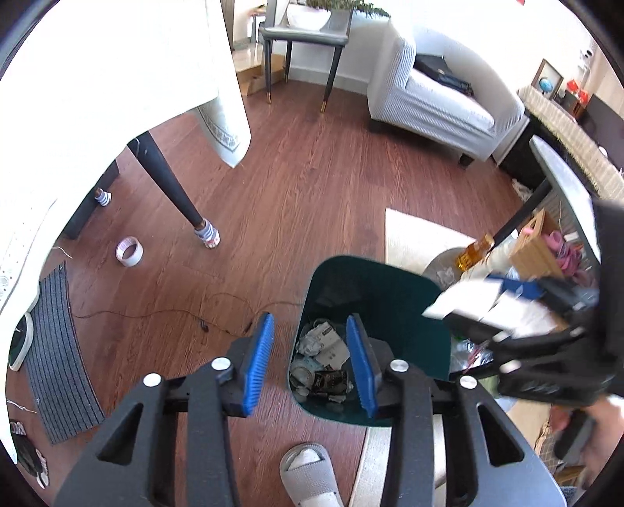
Query: depth of the surface at column 501, row 220
I need it in millimeters. A rough figure will do. Just the number.
Result: 895
Query: depth of the surface at column 276, row 238
I need it in millimeters. A rough figure will do. Just the number.
Result: 667
Query: depth of the dark green bin located at column 394, row 296
I need it in millimeters. A rough figure will do. Just the number.
Result: 399
Query: depth of the surface at column 158, row 234
I need it in millimeters. A rough figure will do. Just the number.
Result: 620
Query: depth of the surface at column 392, row 89
I need it in millimeters. A rough figure will do. Just the number.
Result: 766
Query: depth of the surface at column 106, row 256
I need it in millimeters. A rough figure will do. Just the number.
Result: 555
